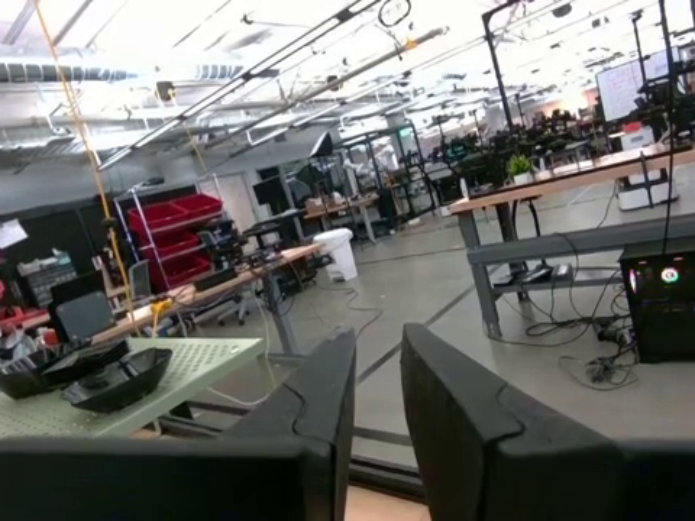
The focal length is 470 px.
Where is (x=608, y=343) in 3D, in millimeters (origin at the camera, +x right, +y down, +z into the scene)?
(1278, 409, 2336)

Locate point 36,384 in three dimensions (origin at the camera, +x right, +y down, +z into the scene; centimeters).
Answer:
(-32.2, 12.8, 46.7)

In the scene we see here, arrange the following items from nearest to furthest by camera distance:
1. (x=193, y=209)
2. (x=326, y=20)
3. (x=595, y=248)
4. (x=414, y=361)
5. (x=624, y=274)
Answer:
(x=414, y=361), (x=624, y=274), (x=595, y=248), (x=326, y=20), (x=193, y=209)

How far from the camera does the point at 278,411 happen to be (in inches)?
2.54

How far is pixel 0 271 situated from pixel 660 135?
3.29 metres

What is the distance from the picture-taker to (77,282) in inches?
83.71

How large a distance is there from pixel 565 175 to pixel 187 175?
12.670 feet

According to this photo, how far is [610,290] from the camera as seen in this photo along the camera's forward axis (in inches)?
110.21

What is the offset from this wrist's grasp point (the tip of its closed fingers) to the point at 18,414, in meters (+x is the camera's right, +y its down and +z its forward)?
(-0.322, 0.129, 0.322)

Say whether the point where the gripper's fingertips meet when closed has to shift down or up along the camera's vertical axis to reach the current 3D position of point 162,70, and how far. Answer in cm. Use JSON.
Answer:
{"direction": "up", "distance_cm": 164.2}

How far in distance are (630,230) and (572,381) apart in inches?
28.61

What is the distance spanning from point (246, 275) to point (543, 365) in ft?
5.50

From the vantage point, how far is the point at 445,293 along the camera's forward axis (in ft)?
12.70

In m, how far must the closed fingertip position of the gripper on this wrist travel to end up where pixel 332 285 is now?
5.00

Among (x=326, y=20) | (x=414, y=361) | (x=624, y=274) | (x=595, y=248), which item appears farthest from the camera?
(x=326, y=20)

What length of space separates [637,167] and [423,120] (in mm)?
3243

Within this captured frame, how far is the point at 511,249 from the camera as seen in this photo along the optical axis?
2584mm

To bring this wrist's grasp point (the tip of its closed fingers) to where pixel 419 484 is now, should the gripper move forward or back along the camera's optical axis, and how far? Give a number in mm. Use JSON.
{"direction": "forward", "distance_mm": 274}

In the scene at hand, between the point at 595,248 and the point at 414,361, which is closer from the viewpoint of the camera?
the point at 414,361

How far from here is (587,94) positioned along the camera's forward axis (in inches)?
170.20

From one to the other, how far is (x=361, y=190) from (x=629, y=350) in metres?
3.42

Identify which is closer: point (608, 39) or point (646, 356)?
point (646, 356)

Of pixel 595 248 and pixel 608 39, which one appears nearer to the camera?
pixel 595 248

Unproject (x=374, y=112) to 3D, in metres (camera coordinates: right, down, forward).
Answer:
(0.283, -1.610, 5.112)

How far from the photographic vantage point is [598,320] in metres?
2.54

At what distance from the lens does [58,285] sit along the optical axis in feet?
6.73

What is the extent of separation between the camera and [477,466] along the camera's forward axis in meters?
0.06
